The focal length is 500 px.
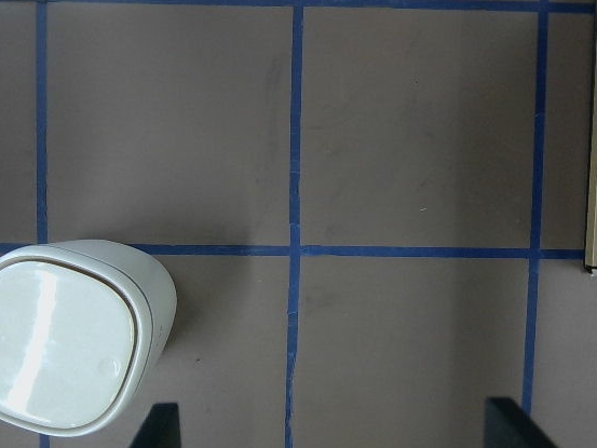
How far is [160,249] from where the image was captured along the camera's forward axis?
48.2 centimetres

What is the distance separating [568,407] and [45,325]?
48.9 centimetres

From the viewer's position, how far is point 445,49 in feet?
1.567

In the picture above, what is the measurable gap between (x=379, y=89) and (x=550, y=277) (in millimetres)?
251

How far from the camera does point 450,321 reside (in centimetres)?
49.4

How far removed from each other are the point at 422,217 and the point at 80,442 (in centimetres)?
40.6

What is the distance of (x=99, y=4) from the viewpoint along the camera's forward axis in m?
0.466

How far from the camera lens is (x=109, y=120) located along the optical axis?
0.473m

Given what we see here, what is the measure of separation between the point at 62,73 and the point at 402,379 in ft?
1.449

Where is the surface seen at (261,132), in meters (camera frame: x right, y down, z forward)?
(-0.035, -0.088, 0.478)

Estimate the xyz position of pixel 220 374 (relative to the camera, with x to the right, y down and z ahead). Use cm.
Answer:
(-7.7, 14.8, 49.2)

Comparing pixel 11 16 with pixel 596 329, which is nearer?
pixel 11 16

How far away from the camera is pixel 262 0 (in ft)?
1.543

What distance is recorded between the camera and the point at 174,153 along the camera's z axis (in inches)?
18.79

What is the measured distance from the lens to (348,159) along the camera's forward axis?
0.482 m

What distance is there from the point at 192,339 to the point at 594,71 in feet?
1.535

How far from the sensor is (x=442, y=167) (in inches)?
19.08

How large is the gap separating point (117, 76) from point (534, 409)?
52.5 centimetres

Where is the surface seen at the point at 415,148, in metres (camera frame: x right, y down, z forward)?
(0.112, -0.073, 0.483)
